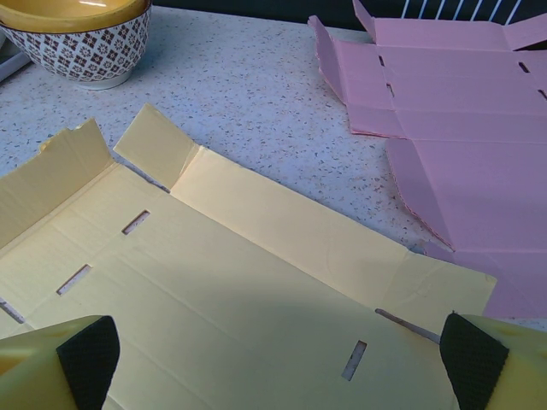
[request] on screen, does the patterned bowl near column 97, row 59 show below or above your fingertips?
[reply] above
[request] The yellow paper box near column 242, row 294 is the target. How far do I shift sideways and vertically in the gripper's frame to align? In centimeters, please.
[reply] 1.9 centimeters to the left / 4.8 centimeters down
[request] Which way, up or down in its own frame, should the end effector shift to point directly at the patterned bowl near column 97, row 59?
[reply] up
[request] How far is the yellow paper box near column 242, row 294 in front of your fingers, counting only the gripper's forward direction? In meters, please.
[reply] around 0.072 meters
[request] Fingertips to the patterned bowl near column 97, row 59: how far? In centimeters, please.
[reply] around 25.8 centimeters
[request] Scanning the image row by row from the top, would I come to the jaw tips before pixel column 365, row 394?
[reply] yes
